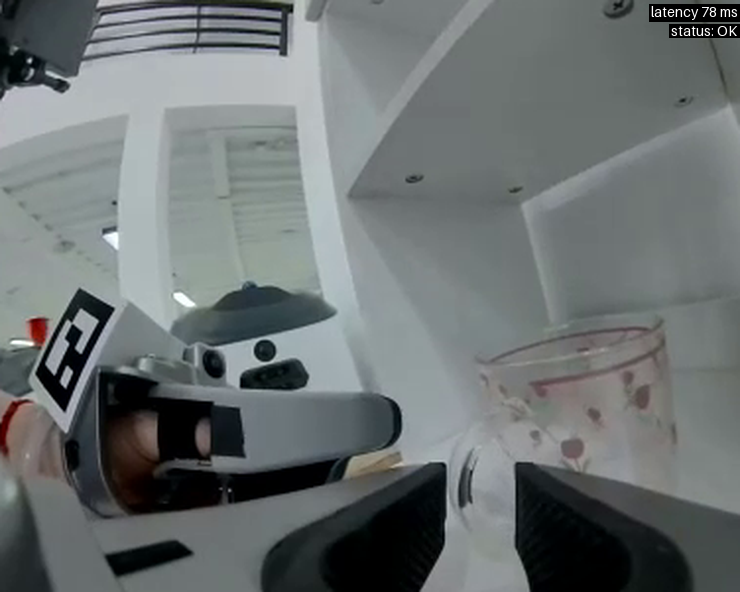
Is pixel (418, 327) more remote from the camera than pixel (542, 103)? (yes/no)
yes
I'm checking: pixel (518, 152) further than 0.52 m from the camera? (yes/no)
no
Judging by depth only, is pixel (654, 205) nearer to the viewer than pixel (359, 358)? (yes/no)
yes
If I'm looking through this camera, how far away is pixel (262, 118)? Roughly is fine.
1.87 m
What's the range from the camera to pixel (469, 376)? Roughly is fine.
0.27 m
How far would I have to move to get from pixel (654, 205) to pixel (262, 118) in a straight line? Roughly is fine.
2.21 m
